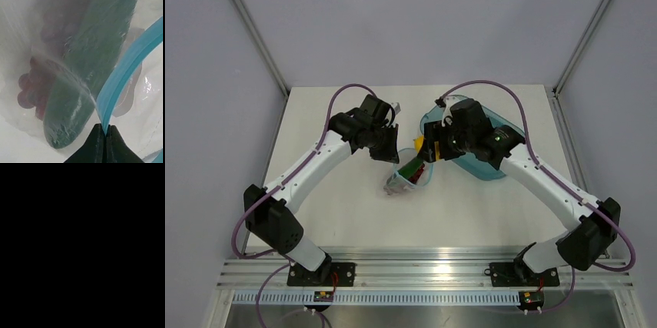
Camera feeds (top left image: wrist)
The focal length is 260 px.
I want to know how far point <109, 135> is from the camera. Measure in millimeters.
Approximately 122 millimetres.
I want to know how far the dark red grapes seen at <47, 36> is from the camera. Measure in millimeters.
Approximately 306 millimetres.
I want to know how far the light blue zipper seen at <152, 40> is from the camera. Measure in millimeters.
Approximately 133 millimetres.
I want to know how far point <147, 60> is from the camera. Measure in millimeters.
Approximately 348 millimetres.
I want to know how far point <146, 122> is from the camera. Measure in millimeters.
Approximately 380 millimetres.
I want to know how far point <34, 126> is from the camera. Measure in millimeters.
Approximately 337 millimetres.
